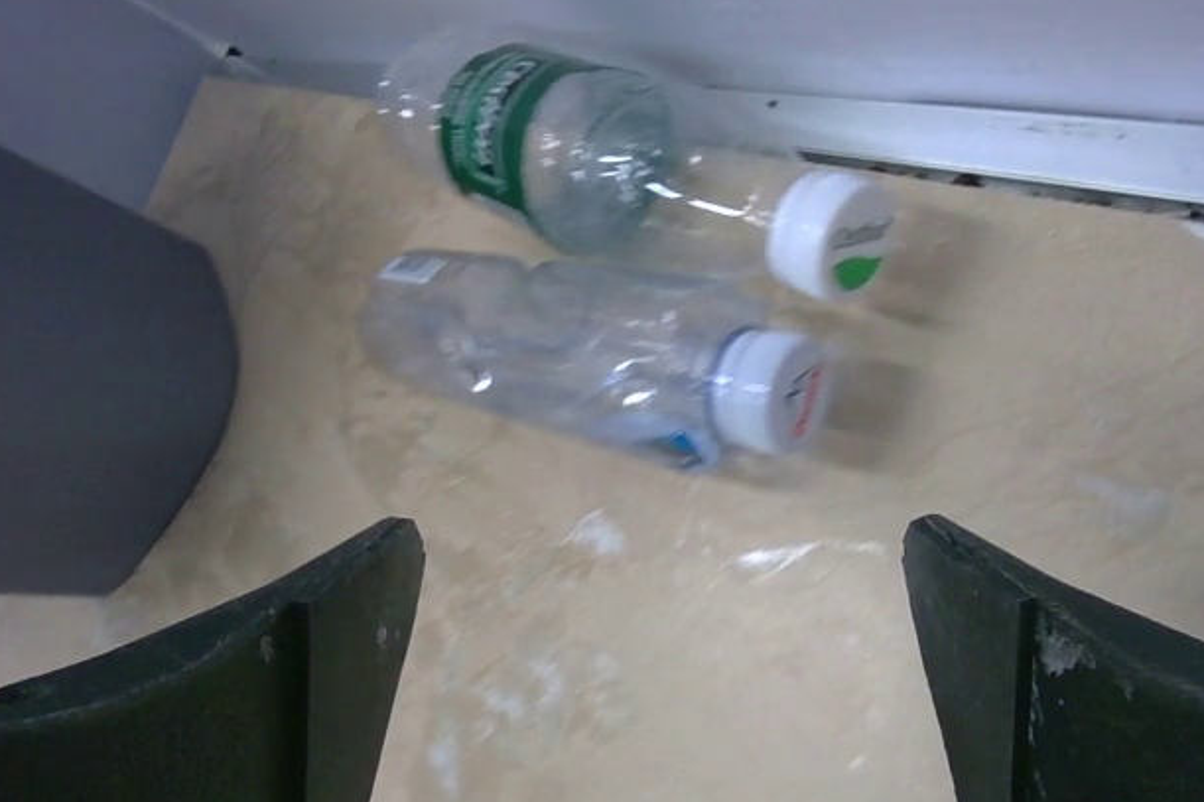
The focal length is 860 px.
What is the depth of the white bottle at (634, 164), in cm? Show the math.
True span ≈ 5.8 cm
Edges: (607, 254), (660, 83)
Span in pixels = √((660 − 607)² + (254 − 83)²) = 179 px
Distance = focal length × true span ÷ span in pixels = 860 × 5.8 ÷ 179 = 27.9 cm
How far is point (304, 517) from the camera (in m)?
0.398
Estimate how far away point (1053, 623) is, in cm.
9.4
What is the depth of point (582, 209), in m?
0.269
